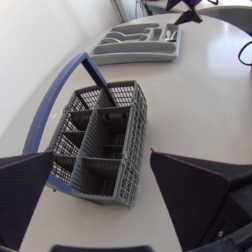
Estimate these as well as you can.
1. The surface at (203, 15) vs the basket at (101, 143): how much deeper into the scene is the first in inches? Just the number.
12.8
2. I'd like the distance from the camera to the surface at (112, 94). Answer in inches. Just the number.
12.9
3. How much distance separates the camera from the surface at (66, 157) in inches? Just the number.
10.0
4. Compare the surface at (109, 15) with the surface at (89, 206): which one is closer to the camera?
surface at (89, 206)
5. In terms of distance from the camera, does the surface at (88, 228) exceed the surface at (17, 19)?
Nope.
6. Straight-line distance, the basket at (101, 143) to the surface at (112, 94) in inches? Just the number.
4.1
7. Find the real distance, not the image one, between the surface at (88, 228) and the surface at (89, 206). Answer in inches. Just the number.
1.9
